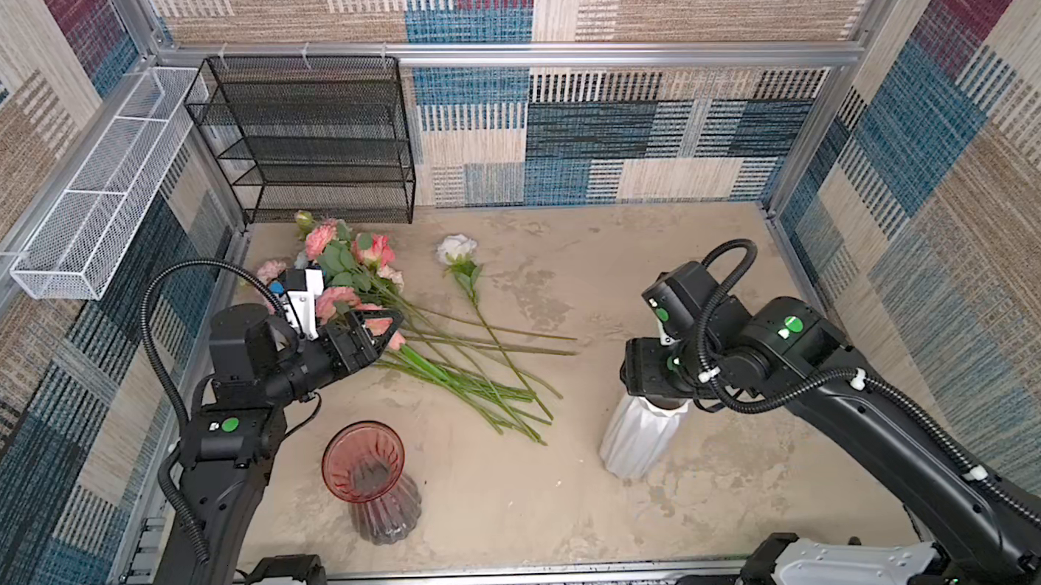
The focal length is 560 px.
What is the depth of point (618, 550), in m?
0.797
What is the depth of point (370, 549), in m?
0.794
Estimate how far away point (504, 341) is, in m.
1.019
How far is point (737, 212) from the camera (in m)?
1.249
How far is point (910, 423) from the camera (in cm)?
43.5
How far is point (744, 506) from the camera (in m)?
0.835
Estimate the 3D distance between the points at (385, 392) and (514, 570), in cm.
34.3
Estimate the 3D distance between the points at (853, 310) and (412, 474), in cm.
84.4
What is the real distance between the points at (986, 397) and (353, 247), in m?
0.986
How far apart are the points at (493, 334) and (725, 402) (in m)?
0.545
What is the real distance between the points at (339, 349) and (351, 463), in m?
0.177
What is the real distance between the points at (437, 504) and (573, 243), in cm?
58.5
